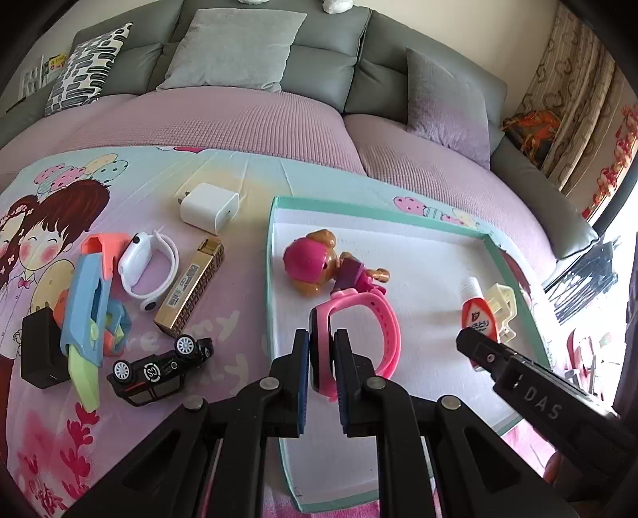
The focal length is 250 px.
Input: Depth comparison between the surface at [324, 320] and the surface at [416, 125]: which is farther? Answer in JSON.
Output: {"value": "surface at [416, 125]"}
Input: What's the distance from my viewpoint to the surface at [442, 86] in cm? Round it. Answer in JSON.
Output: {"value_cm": 59}
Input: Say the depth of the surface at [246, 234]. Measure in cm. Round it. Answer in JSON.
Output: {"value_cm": 21}
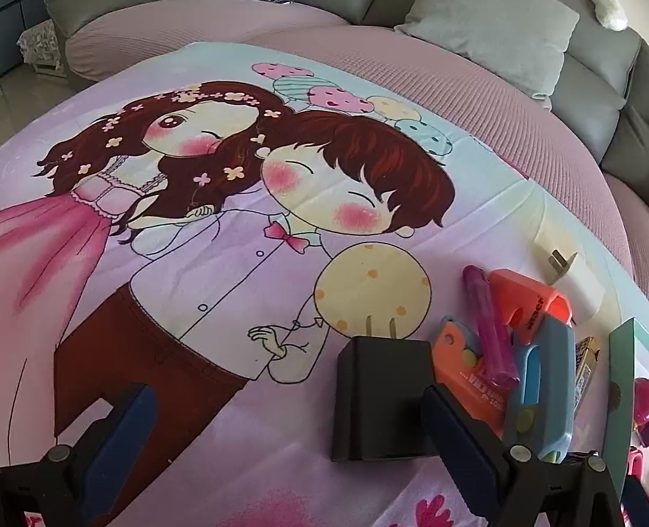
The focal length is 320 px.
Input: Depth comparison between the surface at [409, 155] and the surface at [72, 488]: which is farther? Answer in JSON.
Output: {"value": "surface at [409, 155]"}
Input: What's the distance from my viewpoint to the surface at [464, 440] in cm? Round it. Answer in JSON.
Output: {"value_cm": 8}
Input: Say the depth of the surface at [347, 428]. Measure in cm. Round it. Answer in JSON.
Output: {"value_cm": 11}
